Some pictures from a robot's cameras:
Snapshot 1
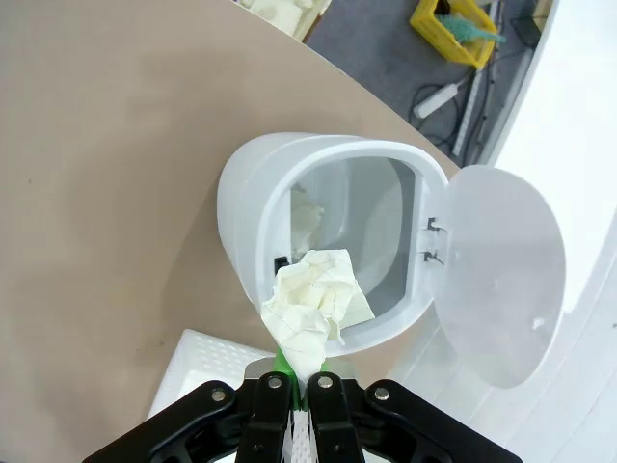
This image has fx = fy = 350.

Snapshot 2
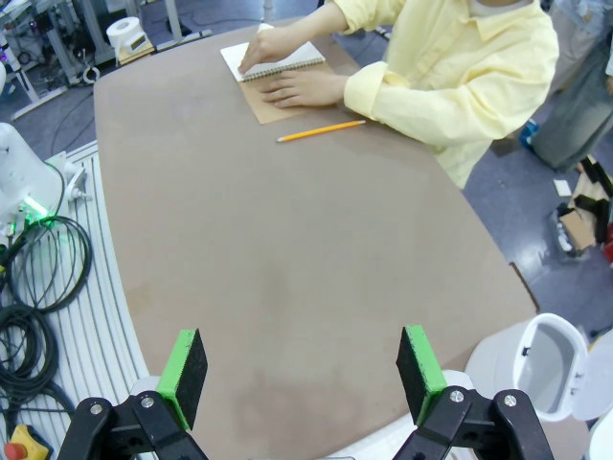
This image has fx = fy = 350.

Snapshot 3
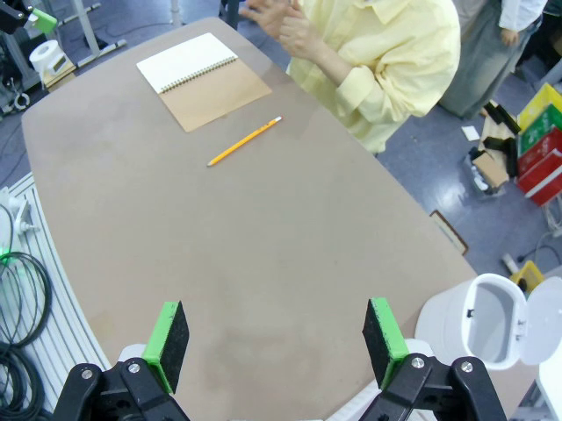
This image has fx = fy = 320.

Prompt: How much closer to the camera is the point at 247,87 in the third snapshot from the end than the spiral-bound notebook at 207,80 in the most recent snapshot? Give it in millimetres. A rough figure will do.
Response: 379 mm

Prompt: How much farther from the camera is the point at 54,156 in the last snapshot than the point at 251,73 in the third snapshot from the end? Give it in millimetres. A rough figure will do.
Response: 275 mm

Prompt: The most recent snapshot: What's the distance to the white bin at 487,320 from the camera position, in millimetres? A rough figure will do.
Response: About 430 mm

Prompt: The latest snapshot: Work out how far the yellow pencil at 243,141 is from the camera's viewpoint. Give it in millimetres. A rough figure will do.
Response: About 581 mm

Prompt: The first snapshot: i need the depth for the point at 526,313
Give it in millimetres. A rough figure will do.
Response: About 135 mm

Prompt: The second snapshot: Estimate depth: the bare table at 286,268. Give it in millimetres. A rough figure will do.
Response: About 513 mm

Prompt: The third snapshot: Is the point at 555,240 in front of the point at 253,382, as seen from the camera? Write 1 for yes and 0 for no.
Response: 0

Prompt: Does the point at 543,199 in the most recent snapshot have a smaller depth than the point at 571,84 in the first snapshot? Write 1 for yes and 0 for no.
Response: 0

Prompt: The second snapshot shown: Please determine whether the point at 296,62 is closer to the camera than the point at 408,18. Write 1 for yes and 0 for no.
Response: 0

